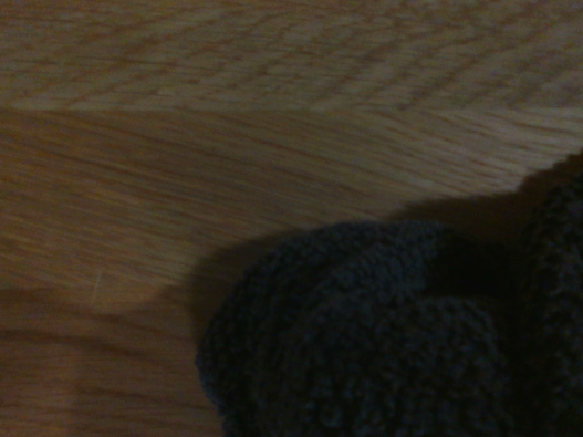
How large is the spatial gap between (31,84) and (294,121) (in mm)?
76

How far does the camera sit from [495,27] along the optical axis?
20.3cm

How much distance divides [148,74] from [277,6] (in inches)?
1.70

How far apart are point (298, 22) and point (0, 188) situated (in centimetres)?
9.7

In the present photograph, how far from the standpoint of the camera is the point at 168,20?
0.199 metres

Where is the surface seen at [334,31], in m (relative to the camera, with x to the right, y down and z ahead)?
(0.013, -0.056, 0.201)

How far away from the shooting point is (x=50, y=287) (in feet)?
0.603

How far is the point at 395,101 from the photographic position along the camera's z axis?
19.8 cm

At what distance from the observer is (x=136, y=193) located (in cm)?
19.0

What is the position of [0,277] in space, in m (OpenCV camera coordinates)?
(-0.079, 0.016, 0.184)

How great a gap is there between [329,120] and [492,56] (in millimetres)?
53

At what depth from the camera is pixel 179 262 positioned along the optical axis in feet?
0.612

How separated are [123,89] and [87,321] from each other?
2.62 inches

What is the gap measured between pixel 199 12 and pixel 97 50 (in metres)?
0.032

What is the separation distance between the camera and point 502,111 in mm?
198

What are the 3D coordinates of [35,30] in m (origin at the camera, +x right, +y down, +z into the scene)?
(-0.074, -0.054, 0.197)

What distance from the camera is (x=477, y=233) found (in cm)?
19.1

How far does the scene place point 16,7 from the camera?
19.8 centimetres
